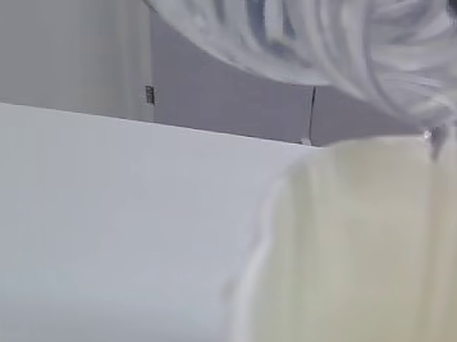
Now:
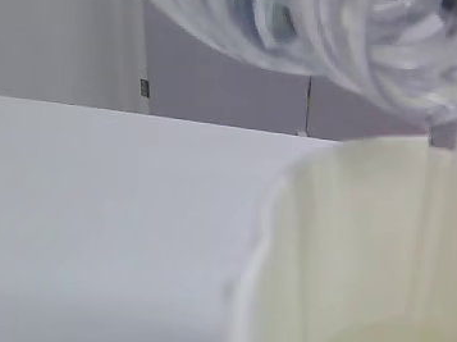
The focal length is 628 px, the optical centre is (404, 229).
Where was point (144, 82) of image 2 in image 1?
[149, 89]
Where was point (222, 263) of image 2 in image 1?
[221, 270]
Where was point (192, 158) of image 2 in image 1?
[193, 165]
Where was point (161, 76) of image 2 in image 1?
[165, 84]
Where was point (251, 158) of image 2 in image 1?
[252, 165]
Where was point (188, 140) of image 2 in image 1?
[190, 147]
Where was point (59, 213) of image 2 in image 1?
[59, 219]
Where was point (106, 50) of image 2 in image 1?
[111, 58]
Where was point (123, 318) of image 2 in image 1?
[121, 324]
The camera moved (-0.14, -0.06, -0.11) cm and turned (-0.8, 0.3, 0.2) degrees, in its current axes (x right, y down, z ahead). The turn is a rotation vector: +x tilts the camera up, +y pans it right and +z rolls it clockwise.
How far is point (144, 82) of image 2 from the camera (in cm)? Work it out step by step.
In image 1: (149, 89)
Lens distortion: small
With the camera's turn undone = (149, 89) rotated by (0.8, -0.3, -0.2) degrees = (144, 80)
Shift in y = 80 - 82 = -2 px, too small to triangulate
Estimated depth ≈ 146.7 cm
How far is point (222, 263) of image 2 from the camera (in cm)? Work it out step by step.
In image 1: (221, 270)
Lens distortion: small
With the camera's turn undone = (221, 270) rotated by (0.8, -0.3, -0.2) degrees = (218, 262)
Shift in x = 218 - 222 = -4 px, too small to triangulate
Estimated depth ≈ 34.5 cm
